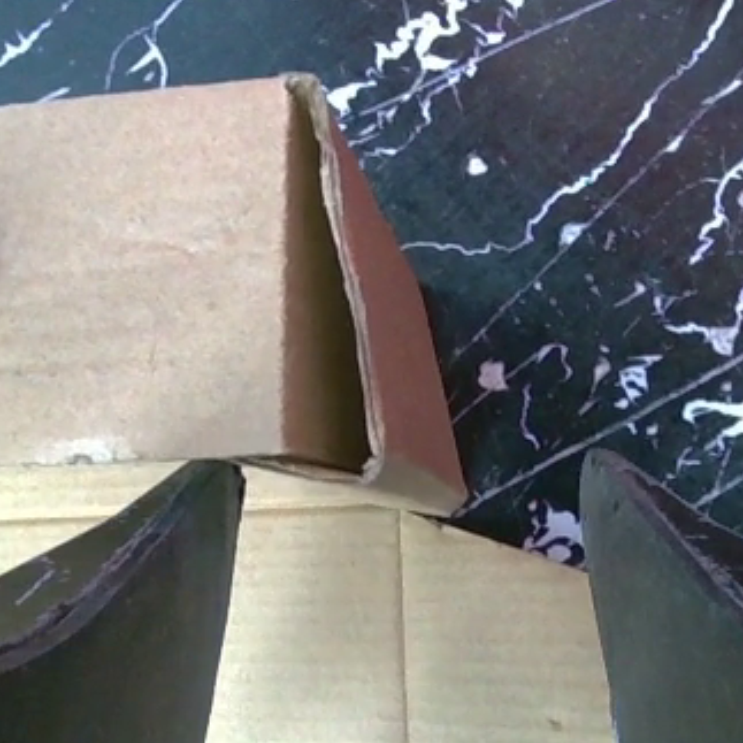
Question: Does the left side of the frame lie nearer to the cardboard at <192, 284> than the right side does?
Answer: yes

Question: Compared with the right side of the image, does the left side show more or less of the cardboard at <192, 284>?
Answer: more

